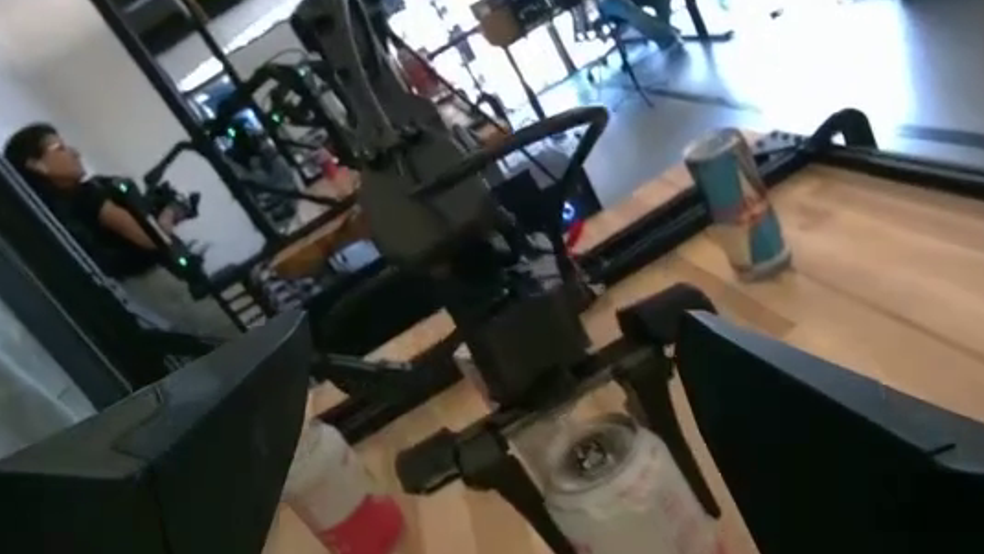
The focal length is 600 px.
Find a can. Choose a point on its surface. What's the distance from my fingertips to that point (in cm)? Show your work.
Where the fingertips would meet: at (511, 346), depth ≈ 10.9 cm
Can: at (720, 159), depth ≈ 51.0 cm
Ahead = object depth - fingertip depth = 51.0 - 10.9 = 40.1 cm
Right of the fingertips ≈ 21.7 cm
Down from the fingertips ≈ -9.1 cm
Straight-line distance = √(ahead² + right² + down²) = √(40.1² + 21.7² + (-9.1)²) = 46.5 cm
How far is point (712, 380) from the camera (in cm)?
9.6
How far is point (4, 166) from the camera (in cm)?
53.3
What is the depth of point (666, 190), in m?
0.81
